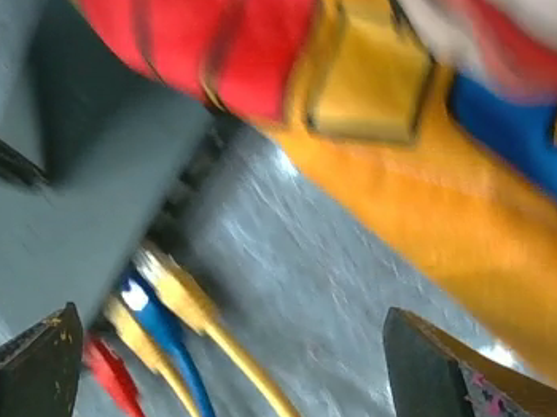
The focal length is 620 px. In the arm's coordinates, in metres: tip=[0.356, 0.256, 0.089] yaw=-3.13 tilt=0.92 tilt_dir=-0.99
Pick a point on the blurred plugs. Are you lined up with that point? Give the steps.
Blurred plugs: at (145, 309)
Spot straight below the gripper: (365, 279)
Error right in the image ≈ -0.089 m
Error up in the image ≈ -0.019 m
Image right, in the arm's axes = (cos(yaw), sin(yaw)) = (cos(-3.13), sin(-3.13)) = (-1.000, -0.012)
Image up, in the arm's axes = (-sin(yaw), cos(yaw)) = (0.012, -1.000)
Move = error right * image right + error up * image up = -0.089 * (-1.000, -0.012) + (-0.019) * (0.012, -1.000) = (0.089, 0.020) m
New position = tip + move = (0.356, 0.256) + (0.089, 0.020) = (0.445, 0.276) m
Length of the move = sqrt(0.089^2 + 0.020^2) = 0.091 m
Lined up (within 0.02 m)? 0.091 >= 0.02, so no
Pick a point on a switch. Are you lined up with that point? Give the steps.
Switch: at (54, 217)
Spot straight below the gripper: (365, 279)
Error right in the image ≈ -0.134 m
Error up in the image ≈ 0.017 m
Image right, in the arm's axes = (cos(yaw), sin(yaw)) = (cos(-3.13), sin(-3.13)) = (-1.000, -0.012)
Image up, in the arm's axes = (-sin(yaw), cos(yaw)) = (0.012, -1.000)
Move = error right * image right + error up * image up = -0.134 * (-1.000, -0.012) + 0.017 * (0.012, -1.000) = (0.134, -0.015) m
New position = tip + move = (0.356, 0.256) + (0.134, -0.015) = (0.490, 0.241) m
Length of the move = sqrt(0.134^2 + (-0.015)^2) = 0.135 m
Lined up (within 0.02 m)? 0.135 >= 0.02, so no
